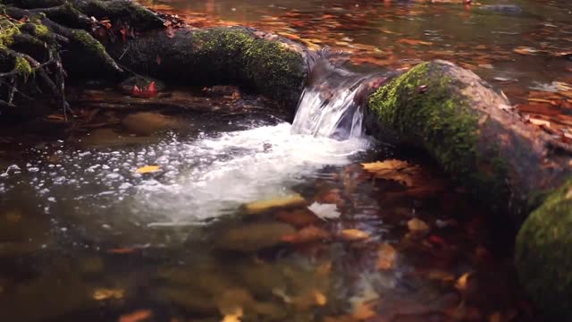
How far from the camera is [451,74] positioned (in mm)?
3881

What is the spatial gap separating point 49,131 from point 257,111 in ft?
6.70

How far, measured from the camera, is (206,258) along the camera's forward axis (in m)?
2.90

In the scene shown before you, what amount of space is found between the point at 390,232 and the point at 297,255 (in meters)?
0.65

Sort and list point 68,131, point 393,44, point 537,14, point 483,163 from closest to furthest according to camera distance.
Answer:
1. point 483,163
2. point 68,131
3. point 393,44
4. point 537,14

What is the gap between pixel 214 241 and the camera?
10.0ft

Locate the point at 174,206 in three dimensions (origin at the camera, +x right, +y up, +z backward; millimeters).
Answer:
(-742, -301, -3434)

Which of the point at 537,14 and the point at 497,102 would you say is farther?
the point at 537,14

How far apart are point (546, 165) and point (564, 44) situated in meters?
6.93

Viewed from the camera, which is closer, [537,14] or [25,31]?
[25,31]

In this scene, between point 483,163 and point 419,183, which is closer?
point 483,163

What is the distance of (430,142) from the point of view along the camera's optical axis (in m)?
3.75

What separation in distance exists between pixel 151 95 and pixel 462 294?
4259 millimetres

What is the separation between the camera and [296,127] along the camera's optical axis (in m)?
5.12

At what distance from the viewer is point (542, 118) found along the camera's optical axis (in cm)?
482

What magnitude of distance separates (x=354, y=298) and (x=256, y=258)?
613mm

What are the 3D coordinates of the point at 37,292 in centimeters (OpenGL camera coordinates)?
(-124, -66, -257)

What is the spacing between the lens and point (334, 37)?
8.67 m

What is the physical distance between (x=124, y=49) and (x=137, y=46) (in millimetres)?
151

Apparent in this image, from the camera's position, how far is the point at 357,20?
10812mm

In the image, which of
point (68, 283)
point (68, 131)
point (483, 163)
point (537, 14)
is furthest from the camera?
point (537, 14)

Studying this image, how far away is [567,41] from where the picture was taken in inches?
354

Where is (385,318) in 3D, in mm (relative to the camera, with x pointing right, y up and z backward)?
(474, -750, -2449)
